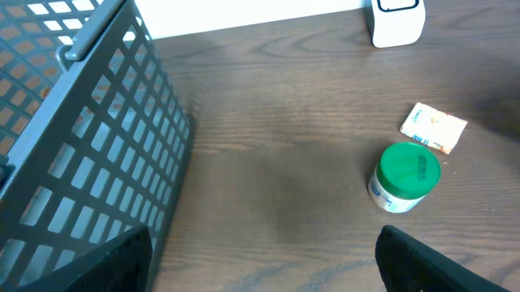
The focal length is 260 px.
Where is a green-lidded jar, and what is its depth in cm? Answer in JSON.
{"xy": [405, 178], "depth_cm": 30.3}
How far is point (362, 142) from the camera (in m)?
0.425
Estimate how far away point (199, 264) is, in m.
0.372
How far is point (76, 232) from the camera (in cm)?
21.6
